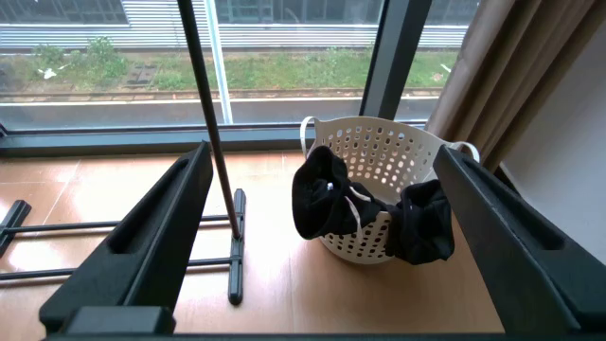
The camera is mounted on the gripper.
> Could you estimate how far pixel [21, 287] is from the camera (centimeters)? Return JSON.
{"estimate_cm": 72.1}
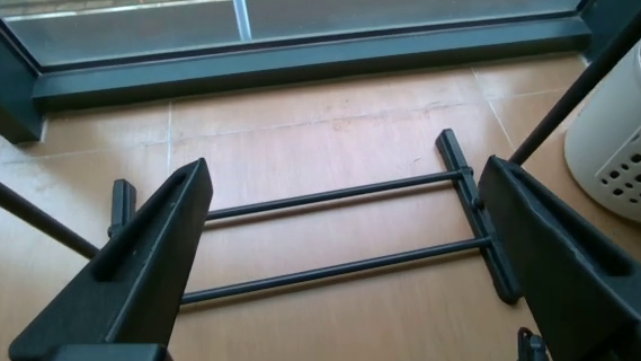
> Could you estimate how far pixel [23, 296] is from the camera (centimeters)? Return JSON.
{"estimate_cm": 65.9}
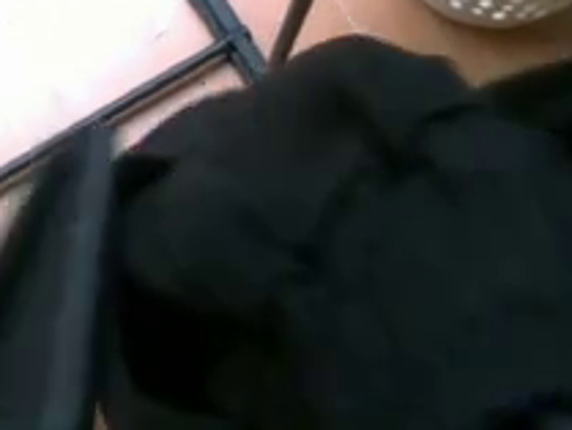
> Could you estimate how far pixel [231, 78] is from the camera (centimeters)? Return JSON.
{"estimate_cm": 125.2}
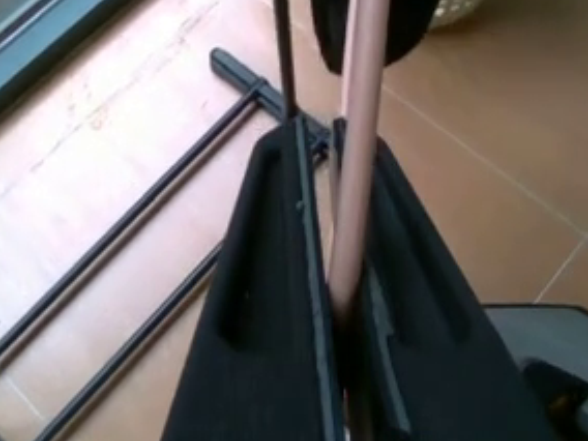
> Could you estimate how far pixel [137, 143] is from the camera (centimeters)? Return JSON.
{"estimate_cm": 125.1}
